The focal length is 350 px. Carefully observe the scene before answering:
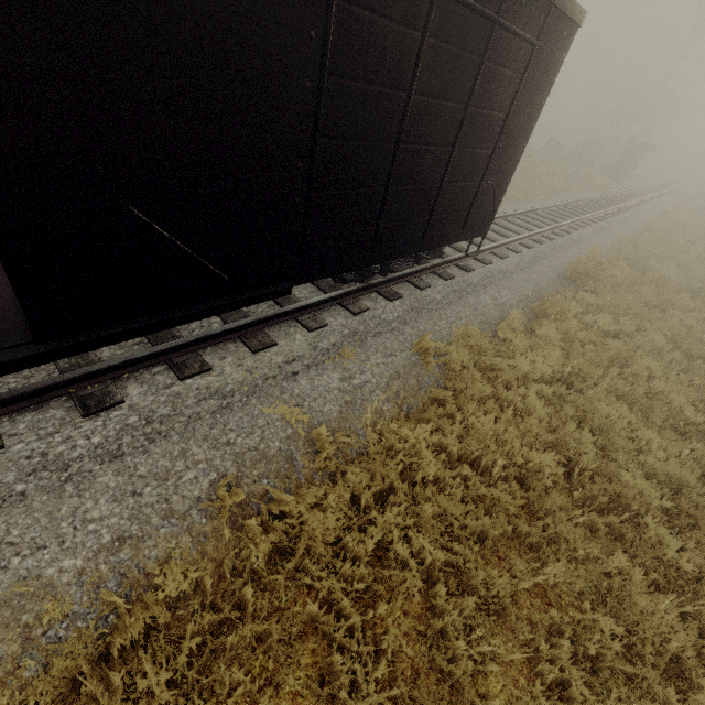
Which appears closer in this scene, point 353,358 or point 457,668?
point 457,668

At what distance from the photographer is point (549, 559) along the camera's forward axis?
405 centimetres

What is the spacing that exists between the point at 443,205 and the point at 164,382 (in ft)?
16.5

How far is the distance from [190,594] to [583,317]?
1006 centimetres

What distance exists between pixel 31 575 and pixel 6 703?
30.4 inches

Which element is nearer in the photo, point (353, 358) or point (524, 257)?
point (353, 358)

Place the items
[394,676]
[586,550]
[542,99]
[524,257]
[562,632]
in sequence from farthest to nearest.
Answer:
[524,257], [542,99], [586,550], [562,632], [394,676]

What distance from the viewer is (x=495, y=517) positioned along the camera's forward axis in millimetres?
4250

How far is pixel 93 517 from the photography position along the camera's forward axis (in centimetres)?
320

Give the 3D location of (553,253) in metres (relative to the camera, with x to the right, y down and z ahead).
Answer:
(6.92, -3.39, 12.13)

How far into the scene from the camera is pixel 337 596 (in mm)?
3232

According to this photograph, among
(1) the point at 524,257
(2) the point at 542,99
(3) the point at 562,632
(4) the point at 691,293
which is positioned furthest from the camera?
(4) the point at 691,293

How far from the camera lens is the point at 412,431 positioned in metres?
4.68

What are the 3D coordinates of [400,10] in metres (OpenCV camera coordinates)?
(0.46, -3.28, 3.38)

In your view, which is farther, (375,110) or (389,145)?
(389,145)

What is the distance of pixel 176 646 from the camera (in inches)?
120

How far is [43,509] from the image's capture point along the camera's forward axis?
10.4ft

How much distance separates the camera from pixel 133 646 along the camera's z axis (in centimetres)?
289

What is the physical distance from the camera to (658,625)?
12.2 ft

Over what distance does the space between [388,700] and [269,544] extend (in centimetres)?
164

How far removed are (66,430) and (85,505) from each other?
85cm

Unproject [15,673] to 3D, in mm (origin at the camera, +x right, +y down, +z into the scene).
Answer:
(-2420, 2309, 2535)

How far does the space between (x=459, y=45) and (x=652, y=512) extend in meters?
6.47
